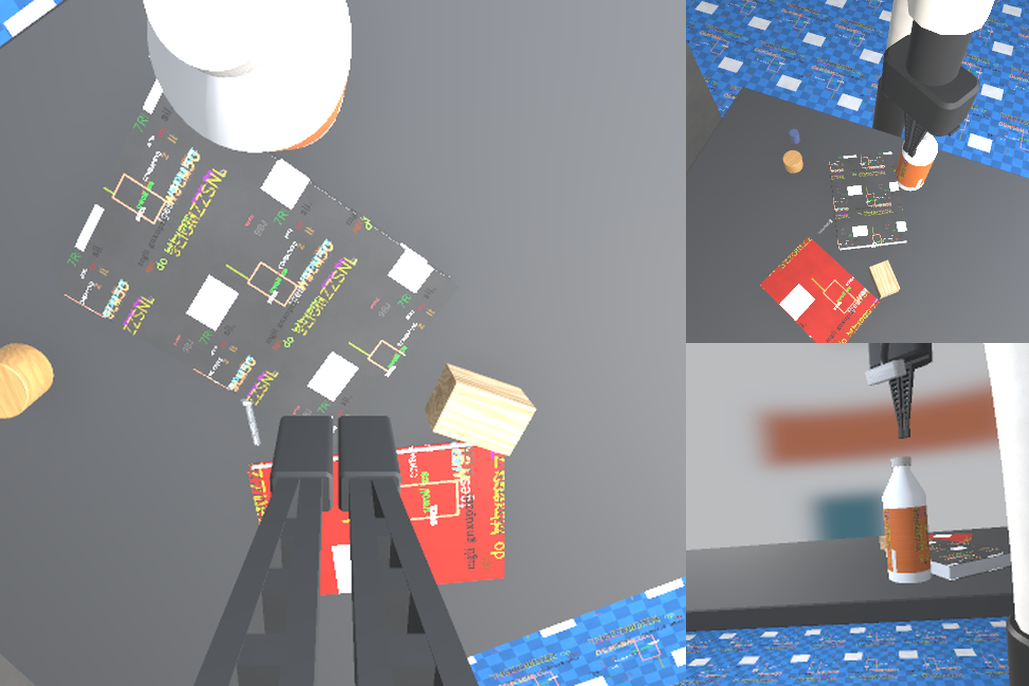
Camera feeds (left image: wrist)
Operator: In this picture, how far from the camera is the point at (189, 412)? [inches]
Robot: 14.1 inches
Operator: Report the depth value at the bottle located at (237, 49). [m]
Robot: 0.115 meters
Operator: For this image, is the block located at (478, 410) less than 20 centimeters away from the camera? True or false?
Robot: false
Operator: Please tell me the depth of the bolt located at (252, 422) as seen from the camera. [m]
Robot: 0.356 meters
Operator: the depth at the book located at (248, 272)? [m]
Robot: 0.300 meters
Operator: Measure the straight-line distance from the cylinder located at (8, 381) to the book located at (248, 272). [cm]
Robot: 16.8 centimeters
